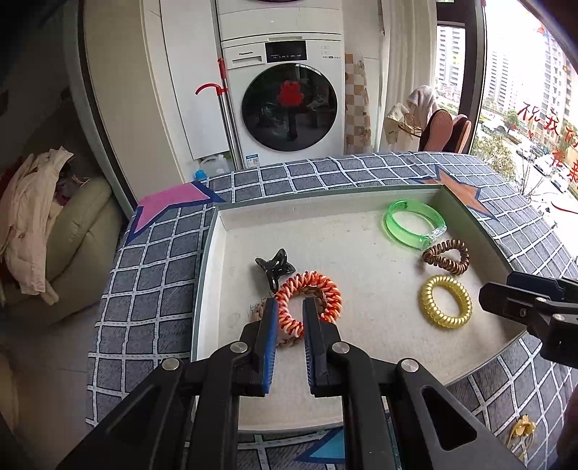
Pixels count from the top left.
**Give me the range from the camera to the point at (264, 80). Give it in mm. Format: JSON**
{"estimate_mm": 834}

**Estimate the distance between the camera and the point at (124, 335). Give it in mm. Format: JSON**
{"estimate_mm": 168}

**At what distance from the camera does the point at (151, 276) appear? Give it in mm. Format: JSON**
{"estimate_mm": 220}

